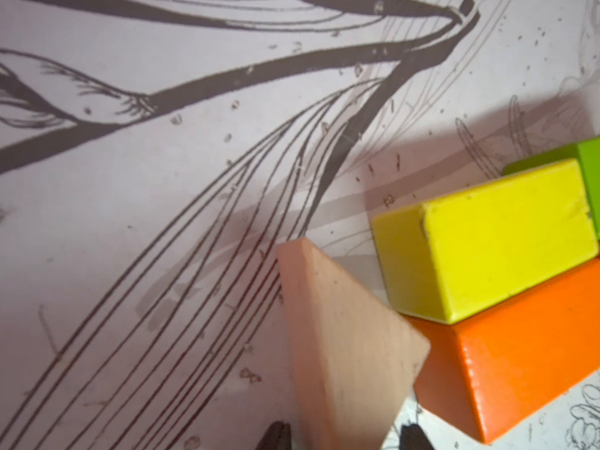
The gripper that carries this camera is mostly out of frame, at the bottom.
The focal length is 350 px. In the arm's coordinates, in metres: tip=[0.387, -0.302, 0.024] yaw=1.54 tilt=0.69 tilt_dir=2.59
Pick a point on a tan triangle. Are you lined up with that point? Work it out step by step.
Tan triangle: at (346, 367)
Where the gripper would land, going straight down: (348, 443)
Offset right in the image ≈ -0.009 m
Offset up in the image ≈ 0.024 m
Image right, in the arm's axes = (cos(yaw), sin(yaw)) = (cos(1.54), sin(1.54)) = (0.031, 1.000)
Image up, in the arm's axes = (-sin(yaw), cos(yaw)) = (-1.000, 0.031)
Move = offset right × image right + offset up × image up = -0.009 × (0.031, 1.000) + 0.024 × (-1.000, 0.031) = (-0.024, -0.008) m
New position = tip + move = (0.387, -0.302) + (-0.024, -0.008) = (0.363, -0.310) m
Distance to move = √((-0.024)² + (-0.008)²) = 0.025 m
Lined up (within 0.02 m)? 0.025 ≥ 0.02, so no
